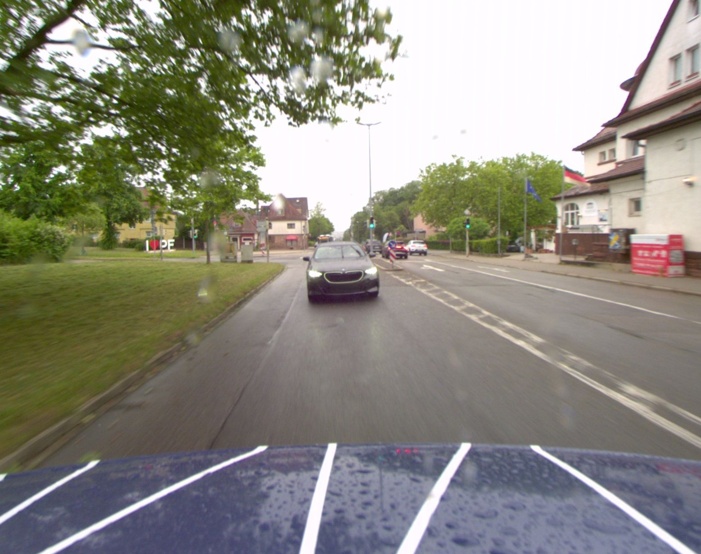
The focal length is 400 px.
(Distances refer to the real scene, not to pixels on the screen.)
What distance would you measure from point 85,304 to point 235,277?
7829mm

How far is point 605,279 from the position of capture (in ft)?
48.8

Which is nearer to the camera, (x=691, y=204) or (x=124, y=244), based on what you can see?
(x=691, y=204)

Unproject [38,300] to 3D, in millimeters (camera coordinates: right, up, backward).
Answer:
(-7147, -534, -8781)

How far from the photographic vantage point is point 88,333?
6446 millimetres

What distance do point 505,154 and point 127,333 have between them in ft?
169

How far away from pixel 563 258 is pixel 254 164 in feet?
62.4

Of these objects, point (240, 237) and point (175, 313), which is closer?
point (175, 313)

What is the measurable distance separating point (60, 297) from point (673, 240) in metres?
18.5

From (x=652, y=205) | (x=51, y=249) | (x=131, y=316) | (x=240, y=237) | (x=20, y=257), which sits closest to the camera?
(x=131, y=316)

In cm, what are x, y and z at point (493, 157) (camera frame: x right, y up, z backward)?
(1724, 1457, -4795)

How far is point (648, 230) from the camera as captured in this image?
52.1ft

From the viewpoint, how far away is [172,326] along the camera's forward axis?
724 centimetres

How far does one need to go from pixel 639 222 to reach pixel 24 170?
40.4m

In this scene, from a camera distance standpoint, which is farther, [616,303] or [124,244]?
[124,244]

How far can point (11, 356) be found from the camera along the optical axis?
5216mm

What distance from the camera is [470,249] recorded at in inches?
1497

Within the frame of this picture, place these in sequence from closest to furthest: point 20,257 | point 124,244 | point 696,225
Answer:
1. point 696,225
2. point 20,257
3. point 124,244

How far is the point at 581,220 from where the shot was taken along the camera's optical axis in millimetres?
28917

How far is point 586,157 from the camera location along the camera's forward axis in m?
30.9

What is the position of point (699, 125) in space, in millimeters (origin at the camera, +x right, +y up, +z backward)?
(11128, 4891, -12864)

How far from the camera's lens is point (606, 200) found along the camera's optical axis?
26228 mm

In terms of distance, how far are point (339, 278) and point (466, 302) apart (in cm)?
325
